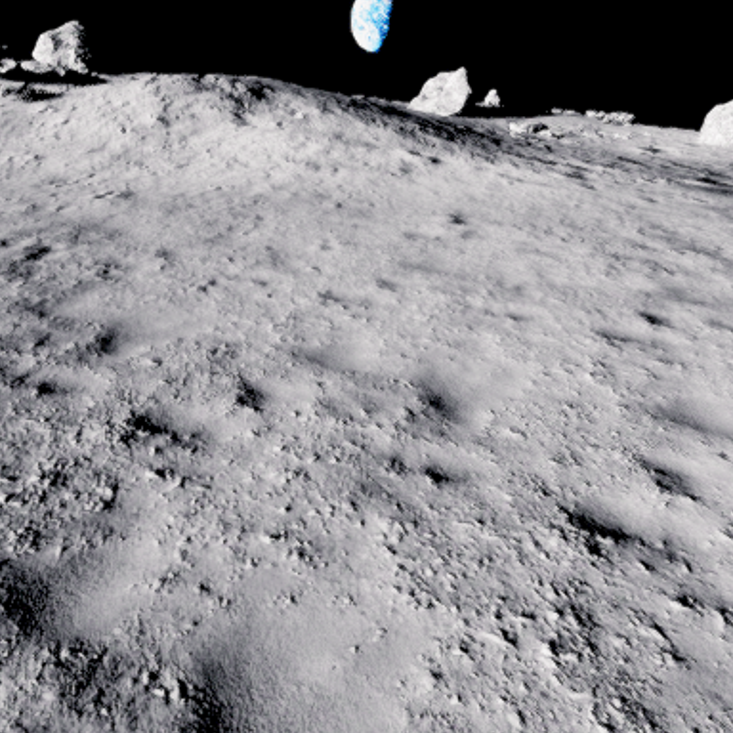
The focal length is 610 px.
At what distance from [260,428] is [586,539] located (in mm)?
3127

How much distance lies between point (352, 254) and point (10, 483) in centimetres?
766

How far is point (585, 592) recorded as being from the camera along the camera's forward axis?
153 inches

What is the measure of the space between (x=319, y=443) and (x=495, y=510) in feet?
5.80

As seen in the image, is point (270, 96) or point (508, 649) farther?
point (270, 96)

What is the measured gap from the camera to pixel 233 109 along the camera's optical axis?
87.8ft

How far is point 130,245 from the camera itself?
11.9 m

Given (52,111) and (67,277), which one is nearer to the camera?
(67,277)

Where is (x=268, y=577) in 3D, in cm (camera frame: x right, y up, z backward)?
(-65, -143, -404)

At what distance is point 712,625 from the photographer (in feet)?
11.8

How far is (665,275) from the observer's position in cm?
1048

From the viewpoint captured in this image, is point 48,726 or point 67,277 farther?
point 67,277

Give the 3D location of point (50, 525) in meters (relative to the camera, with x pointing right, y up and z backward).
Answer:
(-2.26, -1.17, -4.55)

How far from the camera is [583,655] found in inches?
134

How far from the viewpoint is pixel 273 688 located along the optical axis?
3.25 metres

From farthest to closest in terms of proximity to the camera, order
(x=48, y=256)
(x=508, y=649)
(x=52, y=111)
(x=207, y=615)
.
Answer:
(x=52, y=111)
(x=48, y=256)
(x=207, y=615)
(x=508, y=649)

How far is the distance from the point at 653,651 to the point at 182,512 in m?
3.44

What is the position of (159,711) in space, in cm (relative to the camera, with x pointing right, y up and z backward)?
(-108, -182, -314)

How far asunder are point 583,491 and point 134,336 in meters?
5.69

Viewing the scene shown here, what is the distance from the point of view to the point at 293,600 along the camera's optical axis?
385cm

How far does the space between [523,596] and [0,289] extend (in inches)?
345

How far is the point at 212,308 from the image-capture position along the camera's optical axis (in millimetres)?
8951

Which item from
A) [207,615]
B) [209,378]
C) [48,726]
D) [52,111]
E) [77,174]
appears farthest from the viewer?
[52,111]
